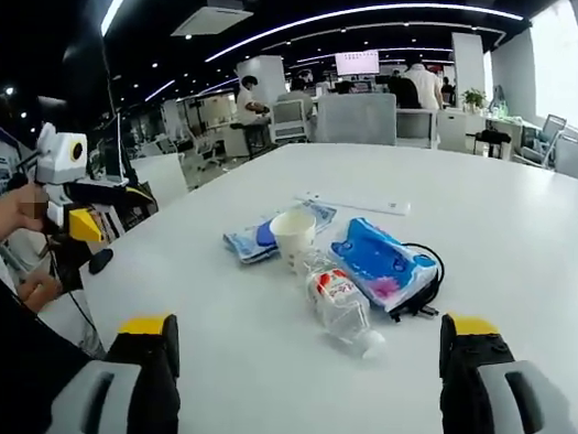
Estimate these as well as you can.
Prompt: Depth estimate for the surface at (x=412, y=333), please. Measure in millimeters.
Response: about 240 millimeters

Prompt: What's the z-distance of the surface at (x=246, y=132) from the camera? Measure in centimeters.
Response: about 405.9 centimeters

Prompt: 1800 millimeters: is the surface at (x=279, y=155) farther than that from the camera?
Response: no

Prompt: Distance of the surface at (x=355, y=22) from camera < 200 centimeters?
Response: no

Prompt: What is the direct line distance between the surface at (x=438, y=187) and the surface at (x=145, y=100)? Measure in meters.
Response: about 6.786 meters

